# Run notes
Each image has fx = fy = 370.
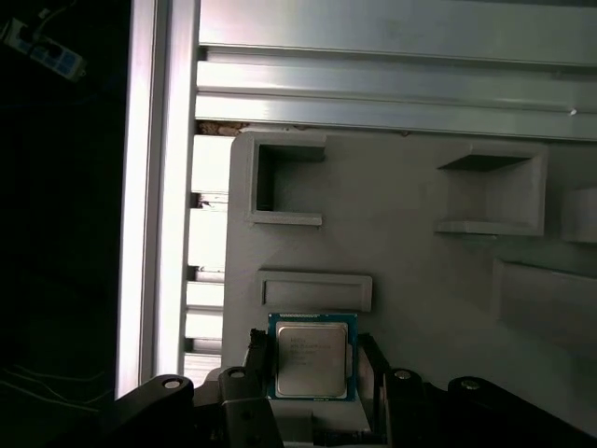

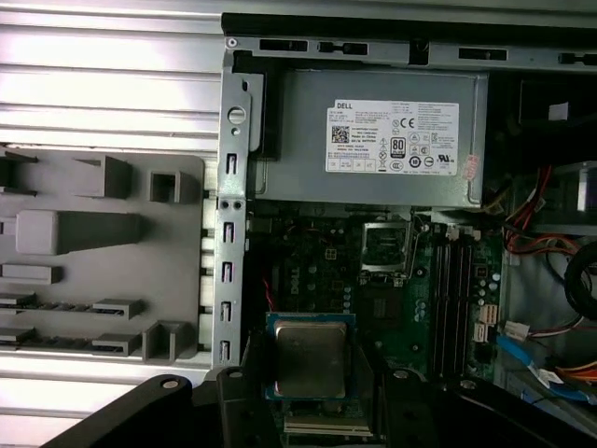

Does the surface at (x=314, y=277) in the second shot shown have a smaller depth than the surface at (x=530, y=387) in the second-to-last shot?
no
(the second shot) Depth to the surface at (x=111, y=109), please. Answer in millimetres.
approx. 377 mm
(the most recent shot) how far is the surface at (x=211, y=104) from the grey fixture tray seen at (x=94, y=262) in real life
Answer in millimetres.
approx. 201 mm
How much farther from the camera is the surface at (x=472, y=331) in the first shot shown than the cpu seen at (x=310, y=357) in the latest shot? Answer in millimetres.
41 mm
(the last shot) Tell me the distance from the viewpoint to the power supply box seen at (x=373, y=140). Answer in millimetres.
approx. 217 mm
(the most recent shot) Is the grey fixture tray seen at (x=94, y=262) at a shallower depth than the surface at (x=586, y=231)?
no
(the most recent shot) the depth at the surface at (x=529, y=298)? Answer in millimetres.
approx. 378 mm
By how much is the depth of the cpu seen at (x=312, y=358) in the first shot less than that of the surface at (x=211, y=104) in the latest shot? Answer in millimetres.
221 mm
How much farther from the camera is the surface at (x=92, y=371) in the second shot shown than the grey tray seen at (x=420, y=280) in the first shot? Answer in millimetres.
190 mm
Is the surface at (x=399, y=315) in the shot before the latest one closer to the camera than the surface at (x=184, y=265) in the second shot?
yes
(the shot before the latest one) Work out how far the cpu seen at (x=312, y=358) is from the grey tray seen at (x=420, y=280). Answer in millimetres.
approx. 76 mm
